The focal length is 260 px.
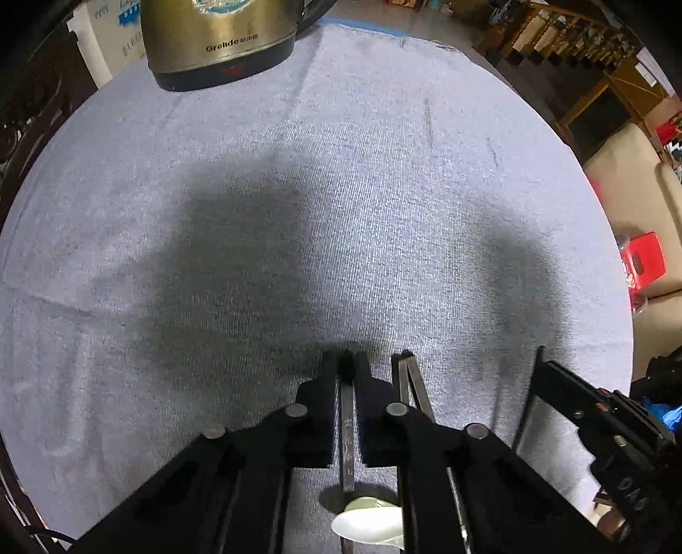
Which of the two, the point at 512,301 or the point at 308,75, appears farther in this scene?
the point at 308,75

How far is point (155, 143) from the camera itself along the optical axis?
0.511 feet

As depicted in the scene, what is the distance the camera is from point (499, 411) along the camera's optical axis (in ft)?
0.497

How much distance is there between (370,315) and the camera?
15.2cm

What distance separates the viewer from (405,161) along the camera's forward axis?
0.182 metres

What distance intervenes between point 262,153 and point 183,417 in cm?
18.4

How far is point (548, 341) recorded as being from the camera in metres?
0.171

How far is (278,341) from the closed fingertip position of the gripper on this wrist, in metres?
0.036

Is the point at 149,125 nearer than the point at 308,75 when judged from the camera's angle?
Yes

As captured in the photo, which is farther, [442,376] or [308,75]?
[308,75]

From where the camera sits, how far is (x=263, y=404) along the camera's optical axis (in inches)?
5.20

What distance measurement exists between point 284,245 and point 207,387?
0.096 metres

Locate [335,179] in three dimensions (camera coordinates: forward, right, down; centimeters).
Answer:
(16.9, -0.3, -7.7)

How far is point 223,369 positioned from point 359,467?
3.85 inches

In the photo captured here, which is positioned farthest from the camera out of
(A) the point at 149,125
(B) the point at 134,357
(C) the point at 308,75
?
(C) the point at 308,75

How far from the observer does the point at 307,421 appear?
0.233 ft

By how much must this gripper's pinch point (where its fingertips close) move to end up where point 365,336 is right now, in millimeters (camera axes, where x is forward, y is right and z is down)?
(19, 14, -10)

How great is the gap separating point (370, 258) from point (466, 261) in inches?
2.83

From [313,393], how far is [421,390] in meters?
0.081

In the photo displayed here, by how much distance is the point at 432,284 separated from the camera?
163 millimetres

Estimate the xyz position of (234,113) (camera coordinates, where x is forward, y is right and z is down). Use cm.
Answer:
(17.1, -9.0, -15.1)

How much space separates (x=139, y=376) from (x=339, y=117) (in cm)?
24.1

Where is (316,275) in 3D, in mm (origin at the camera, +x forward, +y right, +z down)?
(152, -14, -10)

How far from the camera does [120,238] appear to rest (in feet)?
0.448

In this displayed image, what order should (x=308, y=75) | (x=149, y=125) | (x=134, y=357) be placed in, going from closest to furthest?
(x=134, y=357) → (x=149, y=125) → (x=308, y=75)

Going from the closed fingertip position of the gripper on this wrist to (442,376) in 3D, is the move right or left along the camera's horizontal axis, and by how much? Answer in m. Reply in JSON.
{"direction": "right", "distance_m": 0.064}

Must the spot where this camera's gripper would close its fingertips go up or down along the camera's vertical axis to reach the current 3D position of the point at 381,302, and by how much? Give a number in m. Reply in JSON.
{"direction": "up", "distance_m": 0.029}
